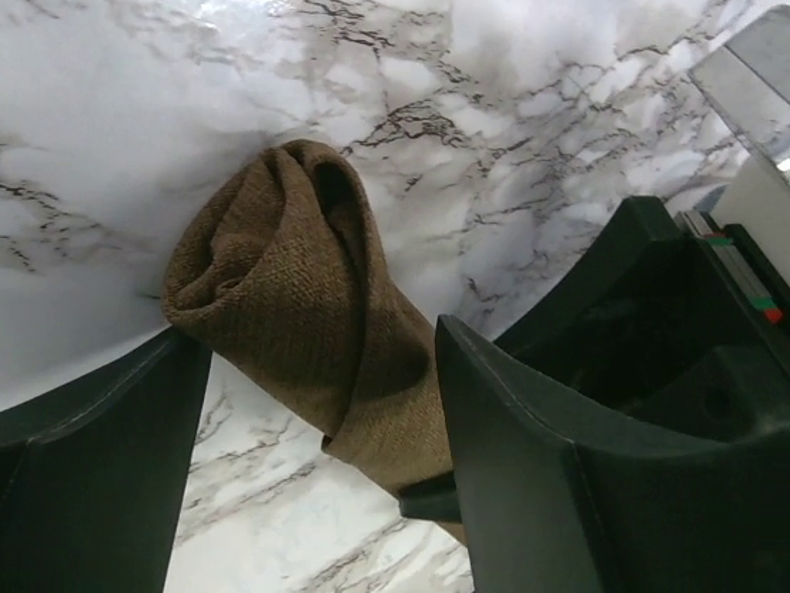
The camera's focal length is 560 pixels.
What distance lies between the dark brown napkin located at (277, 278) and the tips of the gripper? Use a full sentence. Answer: Measured at the fingertips, my distance to the dark brown napkin located at (277, 278) is 3.0 cm.
